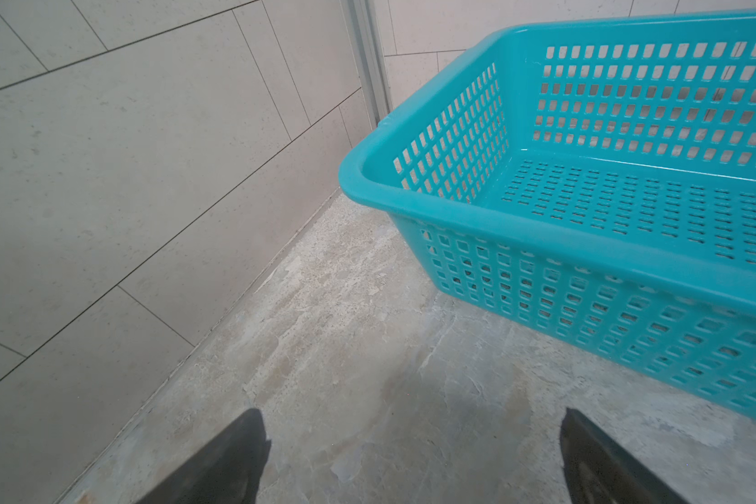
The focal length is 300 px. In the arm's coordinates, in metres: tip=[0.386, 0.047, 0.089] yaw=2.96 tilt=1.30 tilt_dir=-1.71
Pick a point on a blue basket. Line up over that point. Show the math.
Blue basket: pixel (614, 179)
Going straight down, the gripper lands at: (439, 482)
Offset right in the image: about 0.173 m
Offset up in the image: about 0.202 m
Image right, in the arm's axes = (cos(yaw), sin(yaw)) = (cos(2.96), sin(2.96)) = (-0.984, 0.181)
Image up, in the arm's axes = (-sin(yaw), cos(yaw)) = (-0.181, -0.984)
Move = offset right * image right + offset up * image up = 0.173 * (-0.984, 0.181) + 0.202 * (-0.181, -0.984) = (-0.207, -0.167) m
Goal = tip + move = (0.386, 0.047) + (-0.207, -0.167) = (0.179, -0.120) m
Length of the move = sqrt((-0.207)^2 + (-0.167)^2) = 0.266 m
Lined up to begin with (within 0.02 m)? 0.266 >= 0.02, so no
